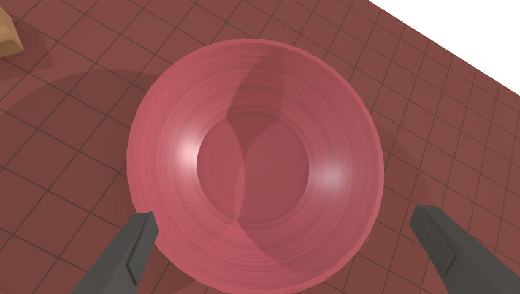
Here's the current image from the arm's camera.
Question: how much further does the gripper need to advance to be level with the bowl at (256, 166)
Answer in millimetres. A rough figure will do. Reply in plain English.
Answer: 76 millimeters along the approach axis.

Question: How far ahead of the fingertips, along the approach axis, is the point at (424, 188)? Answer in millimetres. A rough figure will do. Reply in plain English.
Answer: 87 millimeters or so.

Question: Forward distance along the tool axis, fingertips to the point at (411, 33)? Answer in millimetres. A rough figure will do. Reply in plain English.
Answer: I'd say 184 millimeters.

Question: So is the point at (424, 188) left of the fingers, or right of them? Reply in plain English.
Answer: Right, I think.

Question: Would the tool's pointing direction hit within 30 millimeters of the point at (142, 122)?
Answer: no

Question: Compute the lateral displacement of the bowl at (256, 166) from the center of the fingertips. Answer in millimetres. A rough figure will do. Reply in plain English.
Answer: Around 9 millimeters left.

